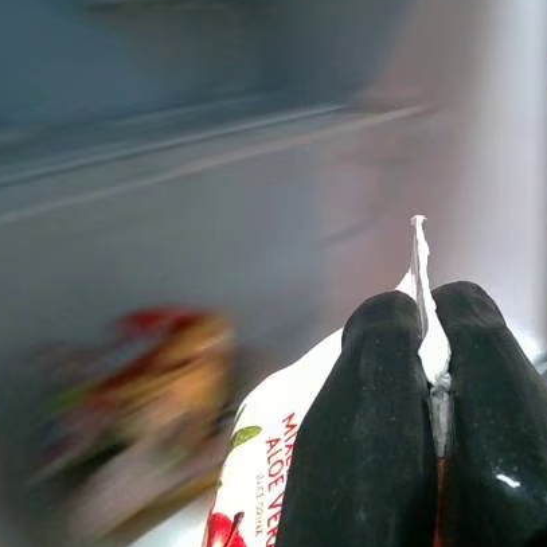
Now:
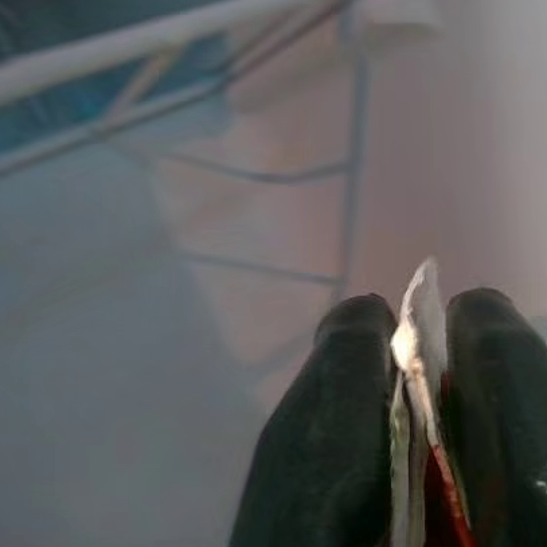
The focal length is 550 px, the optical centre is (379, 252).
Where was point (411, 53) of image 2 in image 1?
[452, 130]
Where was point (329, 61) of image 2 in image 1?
[420, 117]
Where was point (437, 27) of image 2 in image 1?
[463, 127]
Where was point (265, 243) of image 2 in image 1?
[357, 176]
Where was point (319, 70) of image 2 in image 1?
[414, 118]
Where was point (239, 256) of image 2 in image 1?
[345, 178]
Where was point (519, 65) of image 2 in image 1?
[484, 149]
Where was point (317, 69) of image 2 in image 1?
[413, 117]
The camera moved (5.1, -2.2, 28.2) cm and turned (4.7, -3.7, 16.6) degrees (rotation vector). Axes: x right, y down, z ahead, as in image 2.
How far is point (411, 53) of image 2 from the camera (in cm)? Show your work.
Match in image 1: (452, 130)
Lens distortion: small
Corrected for the turn = (452, 130) rotated by (-4.7, 3.7, -16.6) degrees = (455, 155)
Shift in y = 155 - 53 = 102 px
Pixels from centre = 155 - 252 = -97 px
Depth = (focal length * move down - pixels from centre * move ahead) / shift = (550 * (-2.2) - (-97) * 28.2) / 102 = (-1210 - (-2735.4)) / 102 = 1525.4 / 102 = 15.0 cm
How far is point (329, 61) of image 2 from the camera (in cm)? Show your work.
Match in image 1: (420, 117)
Lens distortion: small
Corrected for the turn = (420, 117) rotated by (-4.7, 3.7, -16.6) degrees = (421, 152)
Shift in x = 421 - 329 = 92 px
Pixels from centre = 421 - 379 = 42 px
Depth = (focal length * move right - pixels from centre * move ahead) / shift = (550 * 5.1 - 42 * 28.2) / 92 = (2805 - 1184.4) / 92 = 1620.6 / 92 = 17.6 cm
